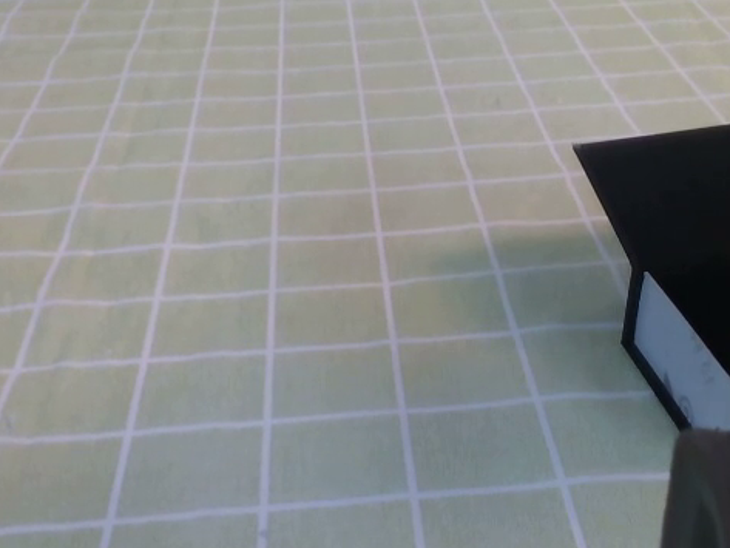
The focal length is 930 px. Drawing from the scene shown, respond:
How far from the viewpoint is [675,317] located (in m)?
0.309

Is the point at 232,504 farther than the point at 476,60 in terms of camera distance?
No

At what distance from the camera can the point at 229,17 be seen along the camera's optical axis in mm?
685

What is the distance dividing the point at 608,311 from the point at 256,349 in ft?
0.461

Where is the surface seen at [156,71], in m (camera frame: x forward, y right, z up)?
(0.605, -0.133, 0.129)

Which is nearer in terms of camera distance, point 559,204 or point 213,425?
point 213,425

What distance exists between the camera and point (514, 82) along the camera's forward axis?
56.3cm

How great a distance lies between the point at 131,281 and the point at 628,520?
0.763 feet

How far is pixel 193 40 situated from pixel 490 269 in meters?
0.339

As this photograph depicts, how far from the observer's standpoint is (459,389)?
1.102 ft

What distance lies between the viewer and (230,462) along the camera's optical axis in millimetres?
312

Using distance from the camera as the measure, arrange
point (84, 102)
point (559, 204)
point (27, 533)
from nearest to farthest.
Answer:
point (27, 533)
point (559, 204)
point (84, 102)

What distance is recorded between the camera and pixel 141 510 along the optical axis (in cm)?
29.8

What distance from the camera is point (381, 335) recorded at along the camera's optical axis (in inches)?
14.39

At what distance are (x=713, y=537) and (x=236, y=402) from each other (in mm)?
263

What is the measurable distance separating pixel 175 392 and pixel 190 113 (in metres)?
0.250

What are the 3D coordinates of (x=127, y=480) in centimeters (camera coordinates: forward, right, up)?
(30.9, -7.8, -6.8)

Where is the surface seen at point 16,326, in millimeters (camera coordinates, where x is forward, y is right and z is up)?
(384, -142, -22)

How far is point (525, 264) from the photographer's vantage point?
1.315ft

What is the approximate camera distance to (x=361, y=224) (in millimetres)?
437

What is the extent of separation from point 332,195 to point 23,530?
0.225 meters

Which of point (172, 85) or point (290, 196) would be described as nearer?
point (290, 196)

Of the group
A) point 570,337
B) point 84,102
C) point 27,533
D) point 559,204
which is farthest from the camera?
point 84,102
